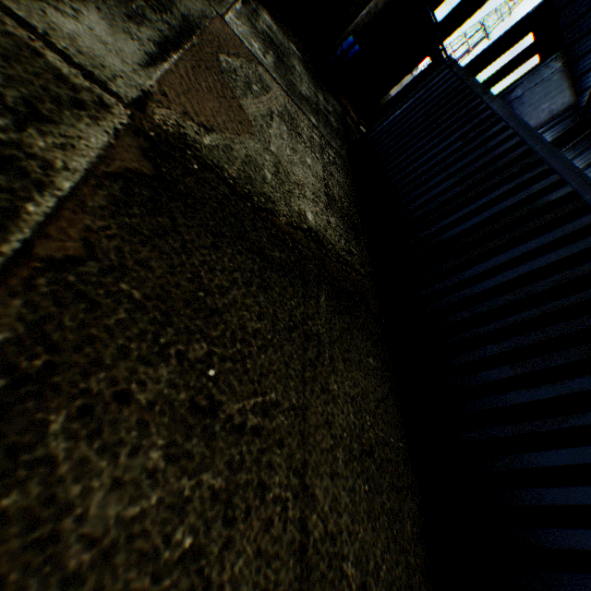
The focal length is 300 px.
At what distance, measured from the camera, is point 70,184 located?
6.36 ft

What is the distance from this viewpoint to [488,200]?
15.3 feet

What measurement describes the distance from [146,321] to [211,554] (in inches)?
53.8

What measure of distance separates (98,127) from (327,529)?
354 centimetres

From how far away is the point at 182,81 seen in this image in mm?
3488

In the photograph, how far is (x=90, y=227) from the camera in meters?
1.91

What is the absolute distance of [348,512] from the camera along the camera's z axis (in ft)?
8.02

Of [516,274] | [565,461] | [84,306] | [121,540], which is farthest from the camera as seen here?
[516,274]

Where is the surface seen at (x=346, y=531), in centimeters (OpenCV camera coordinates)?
(41, 187, 234)

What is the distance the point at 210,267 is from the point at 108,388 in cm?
122

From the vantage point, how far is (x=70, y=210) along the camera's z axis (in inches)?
73.4

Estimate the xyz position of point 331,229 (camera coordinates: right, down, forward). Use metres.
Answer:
(0.60, -1.08, 4.84)

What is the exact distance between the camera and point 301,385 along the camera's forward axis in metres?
2.70

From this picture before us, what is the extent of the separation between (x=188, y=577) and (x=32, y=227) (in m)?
2.04

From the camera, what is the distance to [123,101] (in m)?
2.63

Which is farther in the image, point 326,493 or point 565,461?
point 565,461

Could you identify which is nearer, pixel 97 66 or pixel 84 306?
pixel 84 306

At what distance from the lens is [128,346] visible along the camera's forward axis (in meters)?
1.76

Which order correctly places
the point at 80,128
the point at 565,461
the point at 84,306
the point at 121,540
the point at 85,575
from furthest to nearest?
1. the point at 565,461
2. the point at 80,128
3. the point at 84,306
4. the point at 121,540
5. the point at 85,575

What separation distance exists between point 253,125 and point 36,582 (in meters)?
4.90

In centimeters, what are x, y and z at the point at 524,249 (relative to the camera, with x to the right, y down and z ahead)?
(303, -60, 390)

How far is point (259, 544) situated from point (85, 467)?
1135 mm

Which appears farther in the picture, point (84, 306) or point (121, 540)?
point (84, 306)
